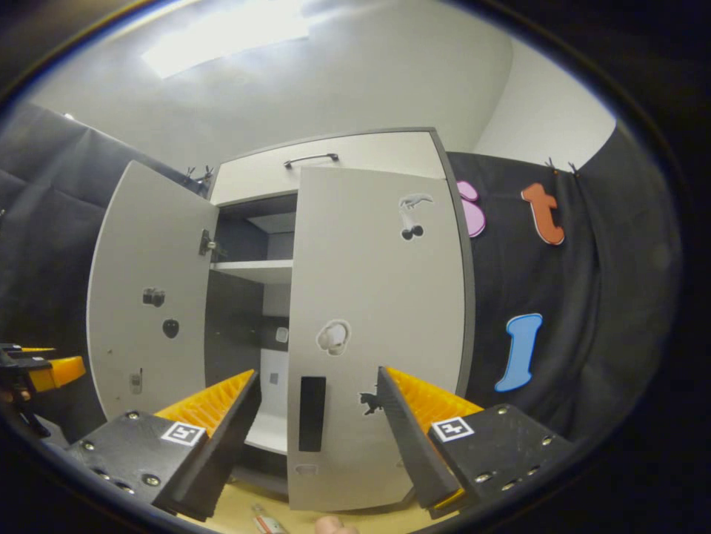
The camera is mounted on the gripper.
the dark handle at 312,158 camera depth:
0.416 m
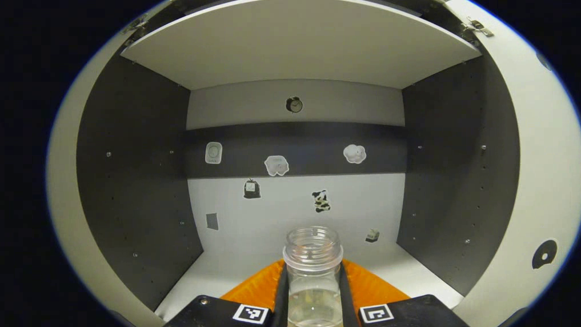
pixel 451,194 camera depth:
0.198 m
